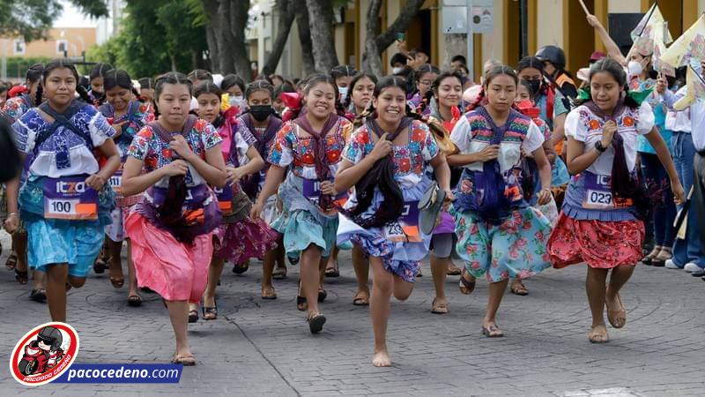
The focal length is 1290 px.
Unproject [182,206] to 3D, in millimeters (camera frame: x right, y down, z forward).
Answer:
(-1060, 52, 8078)

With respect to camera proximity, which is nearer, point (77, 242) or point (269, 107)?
point (77, 242)

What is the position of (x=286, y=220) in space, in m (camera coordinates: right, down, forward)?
(-0.50, 0.17, 9.90)

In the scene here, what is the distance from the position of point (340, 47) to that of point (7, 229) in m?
34.0

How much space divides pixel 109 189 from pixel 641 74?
4634 mm

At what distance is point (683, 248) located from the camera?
41.7 feet

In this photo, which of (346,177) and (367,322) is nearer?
(346,177)

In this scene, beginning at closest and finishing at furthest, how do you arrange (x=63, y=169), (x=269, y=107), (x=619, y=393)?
(x=619, y=393) < (x=63, y=169) < (x=269, y=107)

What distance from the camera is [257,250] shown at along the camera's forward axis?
10.6 m

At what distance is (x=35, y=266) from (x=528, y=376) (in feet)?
10.5

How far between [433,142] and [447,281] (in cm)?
388

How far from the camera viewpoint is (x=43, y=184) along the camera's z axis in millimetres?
8562

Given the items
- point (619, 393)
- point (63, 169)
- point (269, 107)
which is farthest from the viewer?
point (269, 107)

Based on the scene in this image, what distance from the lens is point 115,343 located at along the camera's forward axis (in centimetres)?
884

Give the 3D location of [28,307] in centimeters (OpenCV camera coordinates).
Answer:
(-266, 89, 1060)

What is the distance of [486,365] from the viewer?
8031 millimetres

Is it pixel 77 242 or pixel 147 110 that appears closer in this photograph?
pixel 77 242

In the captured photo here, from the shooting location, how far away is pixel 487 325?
9047 millimetres

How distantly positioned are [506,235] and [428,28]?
25.0 m

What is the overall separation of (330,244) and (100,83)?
384 centimetres

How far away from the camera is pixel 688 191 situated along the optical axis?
12.7 m

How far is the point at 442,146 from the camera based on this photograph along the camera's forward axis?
8797 millimetres

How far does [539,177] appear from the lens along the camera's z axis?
31.2ft
